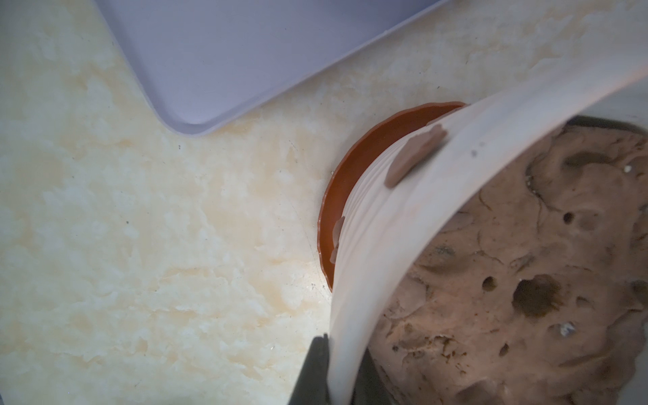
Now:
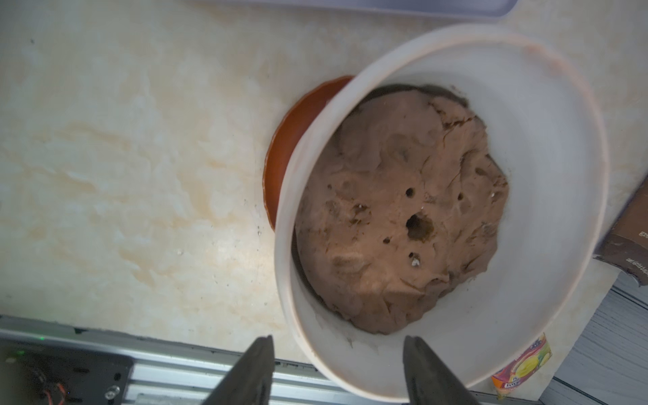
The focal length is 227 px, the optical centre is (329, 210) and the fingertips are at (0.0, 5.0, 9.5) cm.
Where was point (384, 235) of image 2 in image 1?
[495, 350]
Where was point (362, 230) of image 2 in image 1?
[464, 362]
